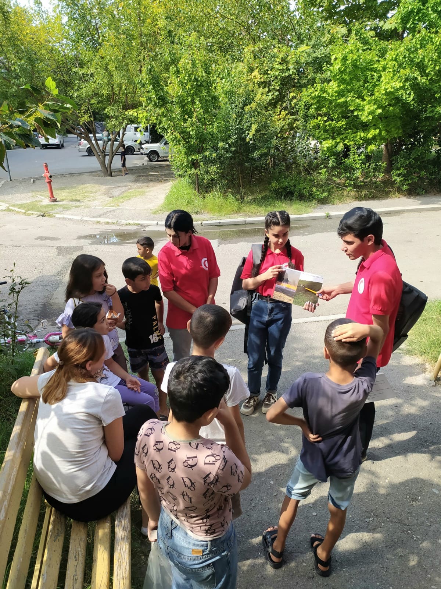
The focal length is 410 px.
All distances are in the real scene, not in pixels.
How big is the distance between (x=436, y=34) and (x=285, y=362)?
10.4 meters

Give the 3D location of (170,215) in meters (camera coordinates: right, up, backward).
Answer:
(-0.43, 0.68, -3.56)

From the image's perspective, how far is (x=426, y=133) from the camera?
1258cm

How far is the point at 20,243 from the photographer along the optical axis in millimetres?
10242

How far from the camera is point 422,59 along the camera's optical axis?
10414mm

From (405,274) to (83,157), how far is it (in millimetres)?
27012

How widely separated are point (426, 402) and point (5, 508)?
3701 millimetres

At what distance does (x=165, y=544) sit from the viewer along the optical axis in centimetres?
188

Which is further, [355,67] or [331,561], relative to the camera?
[355,67]

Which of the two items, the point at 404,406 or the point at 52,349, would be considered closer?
the point at 404,406

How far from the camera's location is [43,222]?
12391 mm

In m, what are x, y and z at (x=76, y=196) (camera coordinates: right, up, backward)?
(-5.49, 3.76, -15.77)

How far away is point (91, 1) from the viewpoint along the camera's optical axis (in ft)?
52.5

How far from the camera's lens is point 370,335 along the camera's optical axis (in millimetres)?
2311

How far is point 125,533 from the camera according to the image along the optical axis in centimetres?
231

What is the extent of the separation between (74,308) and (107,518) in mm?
1581

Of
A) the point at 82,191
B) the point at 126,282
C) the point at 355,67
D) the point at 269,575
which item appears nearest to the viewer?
the point at 269,575

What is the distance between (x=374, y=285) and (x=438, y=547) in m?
1.75

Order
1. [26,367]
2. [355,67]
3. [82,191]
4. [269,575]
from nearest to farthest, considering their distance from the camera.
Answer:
[269,575]
[26,367]
[355,67]
[82,191]

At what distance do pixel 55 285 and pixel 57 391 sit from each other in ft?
19.1

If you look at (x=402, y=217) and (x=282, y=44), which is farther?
(x=282, y=44)

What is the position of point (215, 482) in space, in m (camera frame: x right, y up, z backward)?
(-0.02, -0.76, -1.66)

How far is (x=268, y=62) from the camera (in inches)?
498
